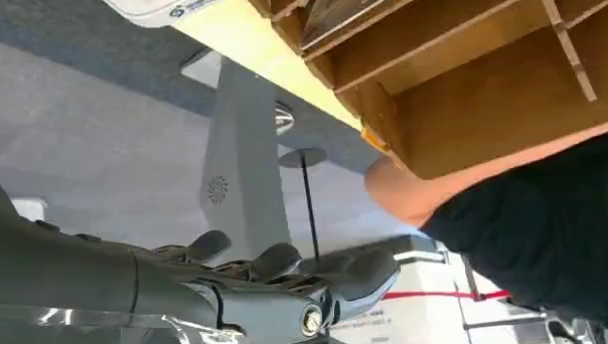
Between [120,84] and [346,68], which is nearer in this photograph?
[346,68]

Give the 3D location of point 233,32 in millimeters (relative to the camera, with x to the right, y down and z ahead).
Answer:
(-55, -107, 329)

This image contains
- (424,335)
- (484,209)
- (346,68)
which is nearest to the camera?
(346,68)

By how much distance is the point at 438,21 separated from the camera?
207 millimetres

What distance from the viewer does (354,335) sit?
5539 mm

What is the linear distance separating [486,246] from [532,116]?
0.359m

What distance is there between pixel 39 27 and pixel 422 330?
15.985ft

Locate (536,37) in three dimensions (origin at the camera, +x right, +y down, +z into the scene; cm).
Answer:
(12.7, -7.4, 24.9)

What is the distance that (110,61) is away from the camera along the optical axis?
1.579m

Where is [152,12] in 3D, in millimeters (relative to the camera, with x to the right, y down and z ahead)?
(-93, -98, 257)

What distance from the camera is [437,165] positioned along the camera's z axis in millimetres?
268

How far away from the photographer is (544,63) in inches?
9.61

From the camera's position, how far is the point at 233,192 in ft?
4.456

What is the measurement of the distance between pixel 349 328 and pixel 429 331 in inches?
40.03

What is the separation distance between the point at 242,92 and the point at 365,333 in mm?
4657

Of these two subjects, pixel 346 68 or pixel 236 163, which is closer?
pixel 346 68

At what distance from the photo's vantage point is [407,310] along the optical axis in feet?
17.167

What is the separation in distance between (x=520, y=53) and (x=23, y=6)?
4.884 ft

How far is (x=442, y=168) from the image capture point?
10.48 inches

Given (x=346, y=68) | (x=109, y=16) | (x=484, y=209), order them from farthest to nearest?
(x=109, y=16) > (x=484, y=209) > (x=346, y=68)

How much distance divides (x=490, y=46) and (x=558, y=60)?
3.5 centimetres

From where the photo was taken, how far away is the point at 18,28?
52.86 inches

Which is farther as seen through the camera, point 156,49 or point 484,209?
point 156,49
